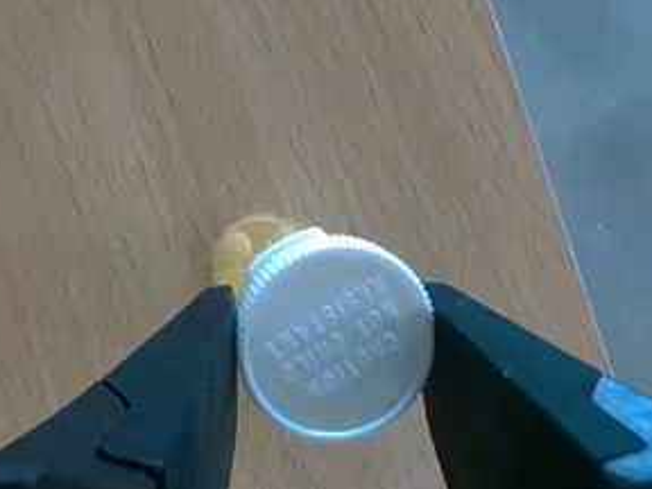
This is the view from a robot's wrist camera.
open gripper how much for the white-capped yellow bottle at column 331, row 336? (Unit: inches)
Maybe 1.0 inches.

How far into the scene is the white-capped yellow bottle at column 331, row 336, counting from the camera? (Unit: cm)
About 9.4 centimeters.

